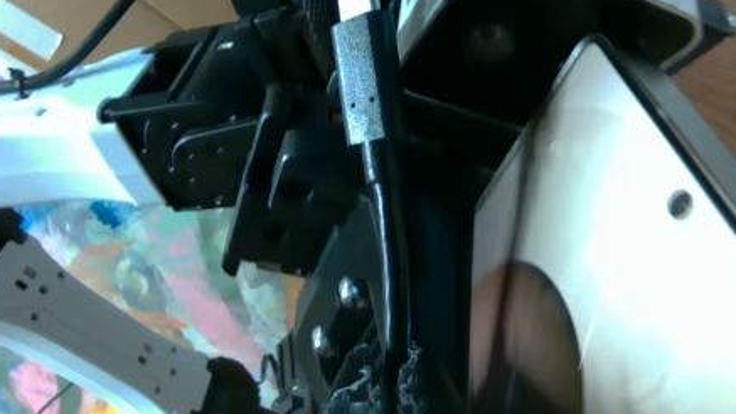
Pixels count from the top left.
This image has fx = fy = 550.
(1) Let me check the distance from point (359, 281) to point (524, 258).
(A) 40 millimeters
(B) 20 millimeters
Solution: (A)
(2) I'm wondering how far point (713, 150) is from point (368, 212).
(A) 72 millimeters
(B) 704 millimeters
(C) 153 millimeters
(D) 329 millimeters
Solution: (A)
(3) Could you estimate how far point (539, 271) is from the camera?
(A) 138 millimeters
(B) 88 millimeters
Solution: (B)
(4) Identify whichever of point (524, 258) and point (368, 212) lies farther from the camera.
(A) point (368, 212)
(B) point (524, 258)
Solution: (A)
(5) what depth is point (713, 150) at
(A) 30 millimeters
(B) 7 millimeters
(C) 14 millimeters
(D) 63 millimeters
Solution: (D)
